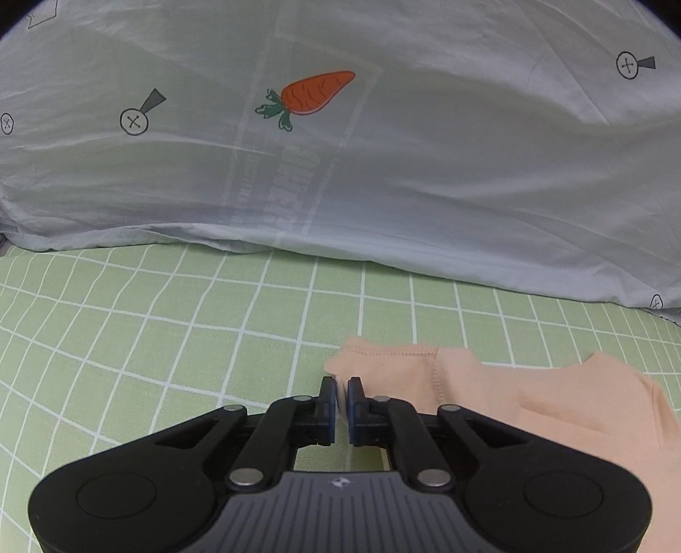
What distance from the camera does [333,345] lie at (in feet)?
0.667

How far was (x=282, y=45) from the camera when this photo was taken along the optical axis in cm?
15.2

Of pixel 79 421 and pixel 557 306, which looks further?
pixel 557 306

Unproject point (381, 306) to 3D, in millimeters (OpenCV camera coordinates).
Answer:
(30, -3, 229)

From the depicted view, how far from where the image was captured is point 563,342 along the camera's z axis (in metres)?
0.222

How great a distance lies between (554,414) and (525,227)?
169 millimetres

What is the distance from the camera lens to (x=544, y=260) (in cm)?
26.5

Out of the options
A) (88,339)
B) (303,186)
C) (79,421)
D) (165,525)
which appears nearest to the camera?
(165,525)

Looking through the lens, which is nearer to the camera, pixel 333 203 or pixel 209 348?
pixel 209 348

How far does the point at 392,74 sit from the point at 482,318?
0.192 meters

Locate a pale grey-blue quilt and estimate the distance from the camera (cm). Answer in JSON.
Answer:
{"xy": [383, 170], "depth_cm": 23.0}

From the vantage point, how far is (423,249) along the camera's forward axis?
0.248 metres

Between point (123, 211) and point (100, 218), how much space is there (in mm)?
35

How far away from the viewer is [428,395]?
0.170m

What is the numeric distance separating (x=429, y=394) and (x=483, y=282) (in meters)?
0.129

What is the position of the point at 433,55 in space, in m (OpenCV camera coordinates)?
(0.062, -0.168, 0.153)

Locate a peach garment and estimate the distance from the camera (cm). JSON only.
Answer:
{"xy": [532, 396], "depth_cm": 18.2}

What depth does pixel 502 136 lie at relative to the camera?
0.635ft

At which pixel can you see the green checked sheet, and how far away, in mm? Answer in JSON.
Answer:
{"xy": [170, 340], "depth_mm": 192}

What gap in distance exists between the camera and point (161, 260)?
9.44 inches
